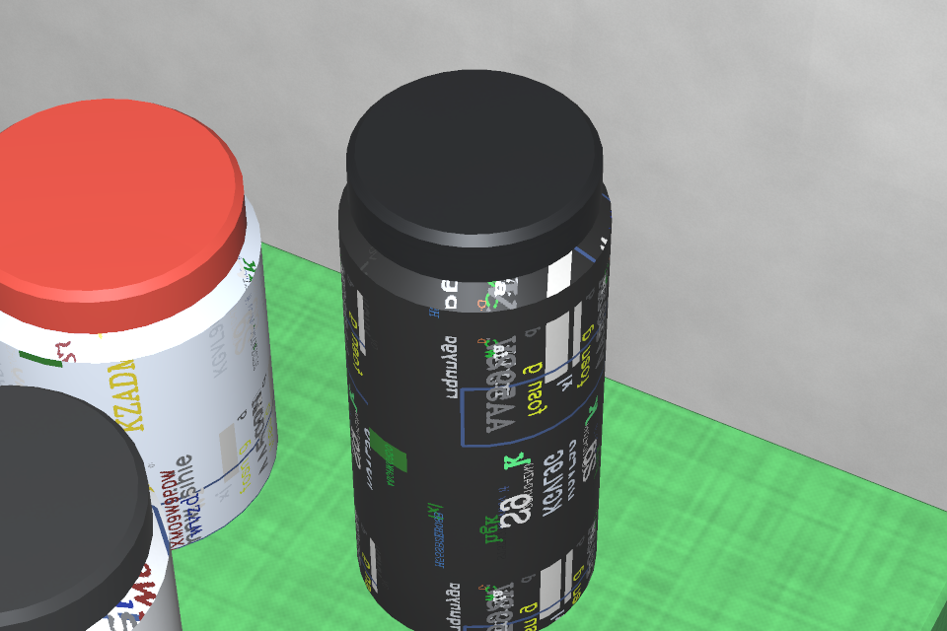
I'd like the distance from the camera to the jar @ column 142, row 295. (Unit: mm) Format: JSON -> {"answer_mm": 647}
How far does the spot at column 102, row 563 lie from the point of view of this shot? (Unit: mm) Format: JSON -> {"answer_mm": 561}
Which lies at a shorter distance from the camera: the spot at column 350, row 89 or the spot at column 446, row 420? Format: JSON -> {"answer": "spot at column 446, row 420"}
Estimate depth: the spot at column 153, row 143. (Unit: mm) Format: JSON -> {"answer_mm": 680}
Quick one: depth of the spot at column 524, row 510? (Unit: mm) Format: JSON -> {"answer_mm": 656}
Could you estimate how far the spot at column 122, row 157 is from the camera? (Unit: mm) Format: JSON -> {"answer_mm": 677}
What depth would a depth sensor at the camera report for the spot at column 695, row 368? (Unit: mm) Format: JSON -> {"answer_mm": 1041}
